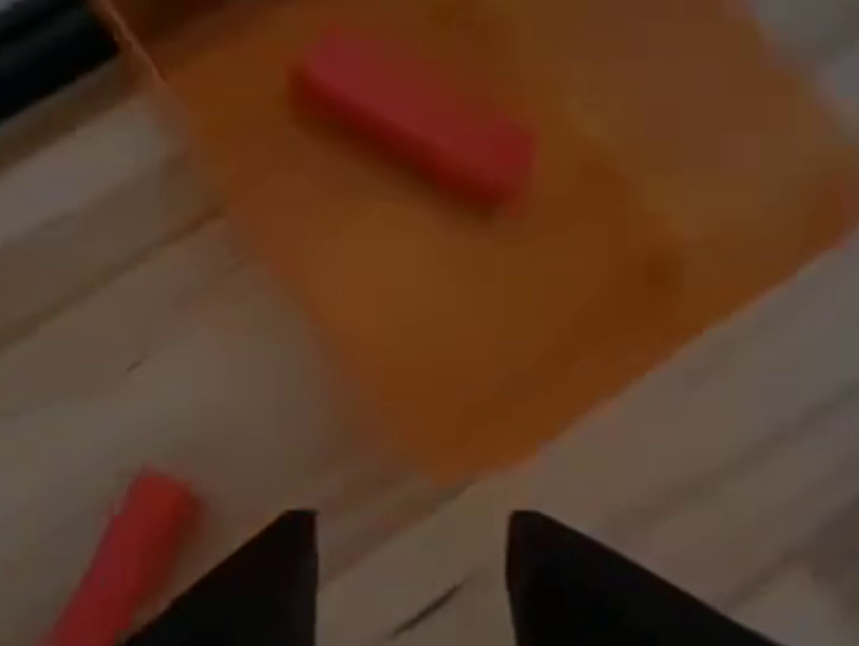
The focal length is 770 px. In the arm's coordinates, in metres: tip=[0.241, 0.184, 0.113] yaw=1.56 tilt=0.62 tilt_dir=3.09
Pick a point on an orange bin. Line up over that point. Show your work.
Orange bin: pixel (580, 295)
Where the gripper would land: (372, 591)
Offset right in the image: about 0.064 m
Offset up in the image: about 0.088 m
Image right, in the arm's axes = (cos(yaw), sin(yaw)) = (cos(1.56), sin(1.56)) = (0.011, 1.000)
Image up, in the arm's axes = (-sin(yaw), cos(yaw)) = (-1.000, 0.011)
Move = offset right * image right + offset up * image up = 0.064 * (0.011, 1.000) + 0.088 * (-1.000, 0.011) = (-0.087, 0.065) m
Target = tip + move = (0.241, 0.184) + (-0.087, 0.065) = (0.154, 0.249) m
Length of the move = sqrt((-0.087)^2 + 0.065^2) = 0.109 m
Lined up before the move (within 0.02 m)? 0.109 >= 0.02, so no
